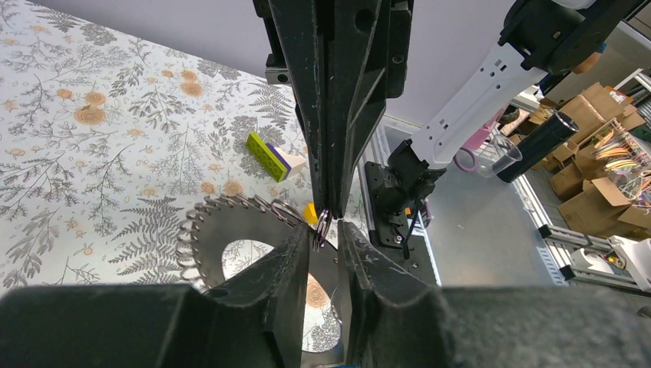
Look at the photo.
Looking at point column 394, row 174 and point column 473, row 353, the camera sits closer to point column 473, row 353.
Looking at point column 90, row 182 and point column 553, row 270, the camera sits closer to point column 90, row 182.
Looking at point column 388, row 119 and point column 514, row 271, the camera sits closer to point column 514, row 271.
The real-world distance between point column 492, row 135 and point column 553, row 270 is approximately 47.8cm.
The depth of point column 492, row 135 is 106.8cm.
